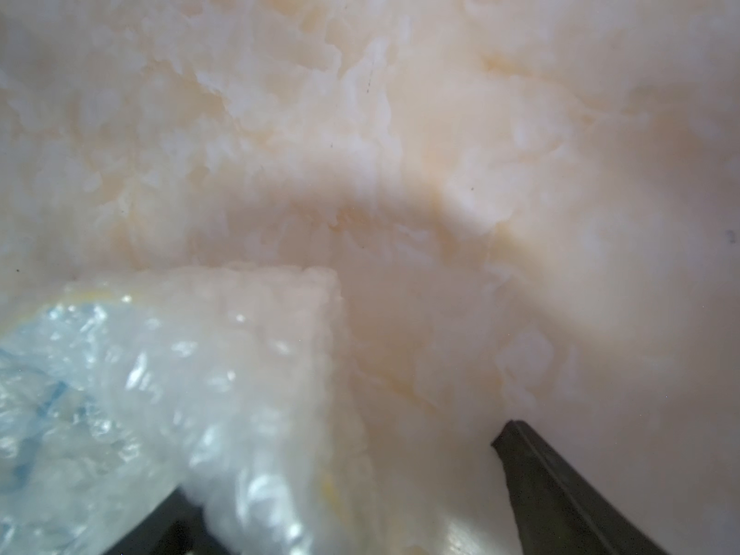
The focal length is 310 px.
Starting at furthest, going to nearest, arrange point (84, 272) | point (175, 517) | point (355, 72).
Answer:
point (84, 272) → point (355, 72) → point (175, 517)

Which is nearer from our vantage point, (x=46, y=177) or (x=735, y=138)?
(x=735, y=138)

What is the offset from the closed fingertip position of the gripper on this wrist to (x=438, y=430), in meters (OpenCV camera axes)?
(0.019, -0.001, 0.008)

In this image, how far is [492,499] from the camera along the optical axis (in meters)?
0.10

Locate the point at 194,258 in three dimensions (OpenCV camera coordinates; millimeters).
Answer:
(-76, -8, 137)

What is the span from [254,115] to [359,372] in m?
0.11

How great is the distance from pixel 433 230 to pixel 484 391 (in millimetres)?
53

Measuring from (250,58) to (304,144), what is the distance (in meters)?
0.05

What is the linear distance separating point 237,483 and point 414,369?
0.06 m

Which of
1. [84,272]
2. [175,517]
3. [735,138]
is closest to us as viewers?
[175,517]

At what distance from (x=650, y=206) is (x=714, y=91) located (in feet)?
0.12

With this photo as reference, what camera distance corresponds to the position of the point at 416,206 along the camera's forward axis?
0.11 metres

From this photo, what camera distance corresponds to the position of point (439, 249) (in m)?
0.11

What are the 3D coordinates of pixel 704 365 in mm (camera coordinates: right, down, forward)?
(95, 23, 85)

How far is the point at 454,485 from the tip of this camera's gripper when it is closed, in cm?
2.8

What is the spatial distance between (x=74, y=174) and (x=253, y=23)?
116mm

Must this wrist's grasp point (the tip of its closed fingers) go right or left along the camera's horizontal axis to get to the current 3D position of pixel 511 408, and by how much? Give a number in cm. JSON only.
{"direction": "right", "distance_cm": 4.1}

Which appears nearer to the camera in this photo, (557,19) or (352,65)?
(557,19)

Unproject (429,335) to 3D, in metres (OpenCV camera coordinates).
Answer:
(0.021, 0.018, 0.107)

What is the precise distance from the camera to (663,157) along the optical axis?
0.09 m

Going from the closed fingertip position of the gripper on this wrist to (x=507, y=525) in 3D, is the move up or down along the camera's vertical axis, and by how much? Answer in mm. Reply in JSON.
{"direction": "down", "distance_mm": 23}

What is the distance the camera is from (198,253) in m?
0.14

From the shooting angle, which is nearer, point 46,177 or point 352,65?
point 352,65

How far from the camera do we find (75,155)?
0.16 metres

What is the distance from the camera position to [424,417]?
10.5 cm

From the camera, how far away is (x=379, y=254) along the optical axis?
0.11 m

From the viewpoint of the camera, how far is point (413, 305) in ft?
0.36
